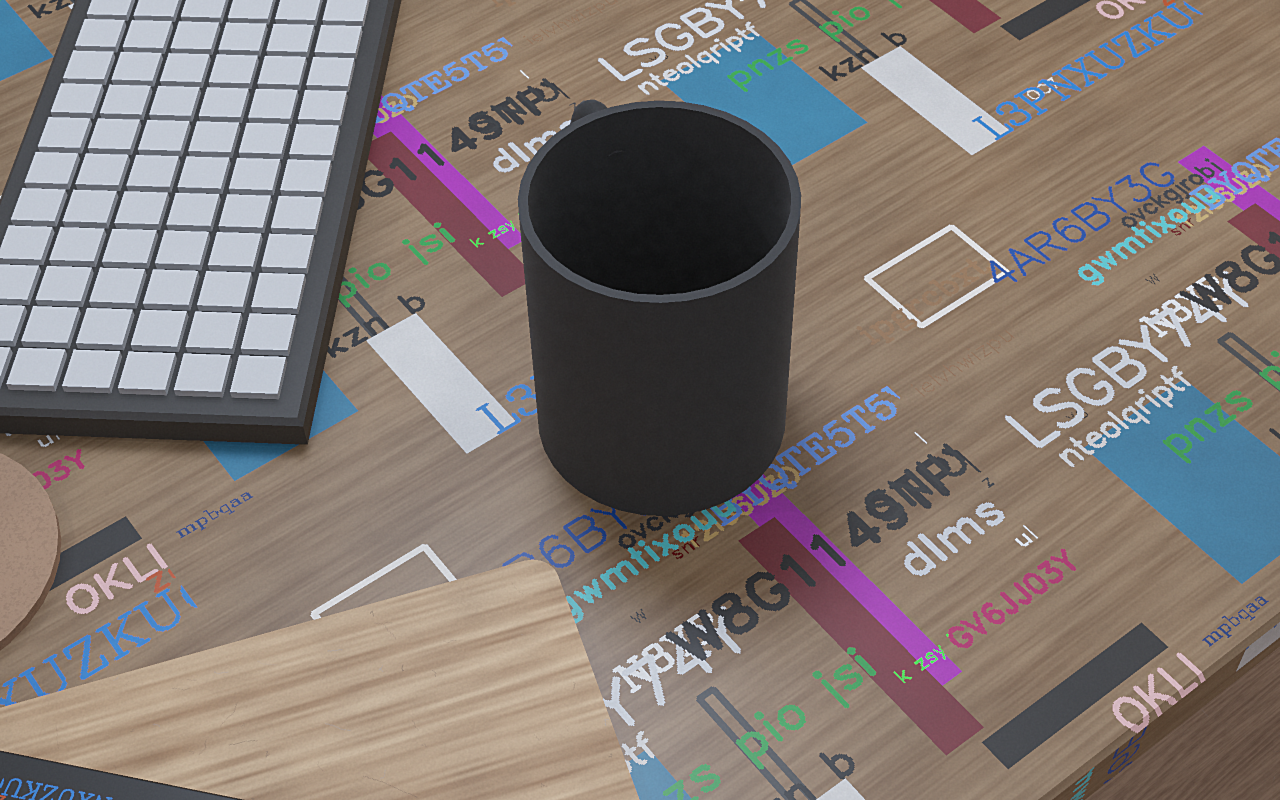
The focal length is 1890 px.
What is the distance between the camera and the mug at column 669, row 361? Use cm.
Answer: Depth: 55.7 cm.
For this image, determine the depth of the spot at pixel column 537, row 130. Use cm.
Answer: Maybe 73.4 cm.
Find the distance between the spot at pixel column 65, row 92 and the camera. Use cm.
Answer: Looks like 72.6 cm.
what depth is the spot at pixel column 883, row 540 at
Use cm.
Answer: It's about 61.1 cm away.
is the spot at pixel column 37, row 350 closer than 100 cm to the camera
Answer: yep
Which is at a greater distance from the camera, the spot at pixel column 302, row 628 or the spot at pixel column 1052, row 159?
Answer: The spot at pixel column 1052, row 159, by depth.
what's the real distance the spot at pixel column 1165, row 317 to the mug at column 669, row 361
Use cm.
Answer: Around 21.0 cm.
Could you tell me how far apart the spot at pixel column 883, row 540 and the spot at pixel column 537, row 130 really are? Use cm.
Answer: 22.7 cm
